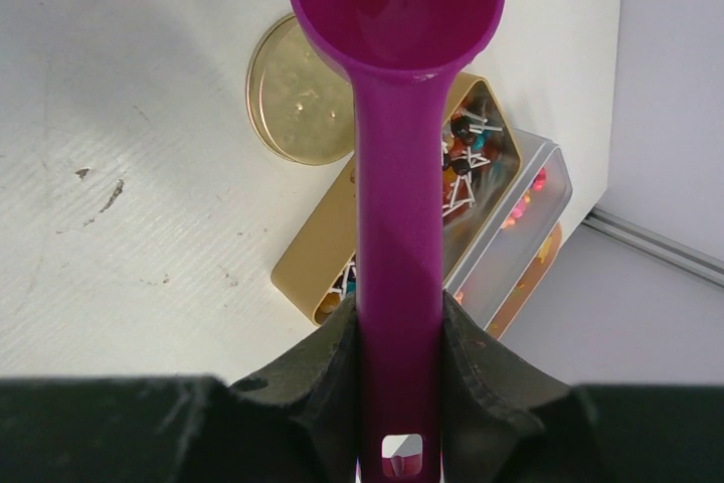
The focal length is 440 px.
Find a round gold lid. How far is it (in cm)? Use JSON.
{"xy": [298, 93], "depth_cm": 23.4}
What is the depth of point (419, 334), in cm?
11.2
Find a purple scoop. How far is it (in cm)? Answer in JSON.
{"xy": [398, 44], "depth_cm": 11.0}
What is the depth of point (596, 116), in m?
0.54
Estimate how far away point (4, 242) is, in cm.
18.2
